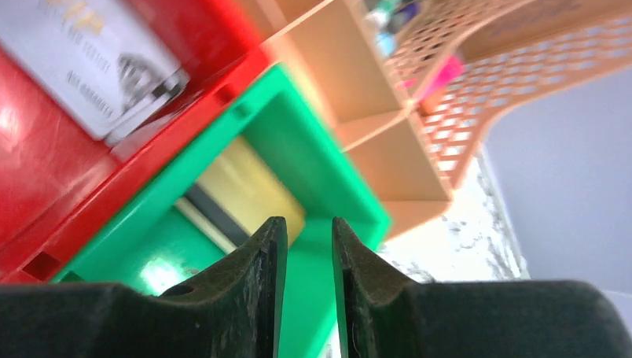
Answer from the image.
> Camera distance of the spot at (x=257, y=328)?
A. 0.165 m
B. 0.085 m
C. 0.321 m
B
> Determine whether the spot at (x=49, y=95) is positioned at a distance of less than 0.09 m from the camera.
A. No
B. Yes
A
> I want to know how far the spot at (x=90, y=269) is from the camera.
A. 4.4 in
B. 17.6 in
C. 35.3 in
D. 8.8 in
A
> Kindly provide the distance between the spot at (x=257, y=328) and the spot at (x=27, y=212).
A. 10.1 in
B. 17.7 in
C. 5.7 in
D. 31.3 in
C
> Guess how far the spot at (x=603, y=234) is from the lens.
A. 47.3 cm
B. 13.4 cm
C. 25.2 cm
A
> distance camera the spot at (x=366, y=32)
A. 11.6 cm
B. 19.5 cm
B
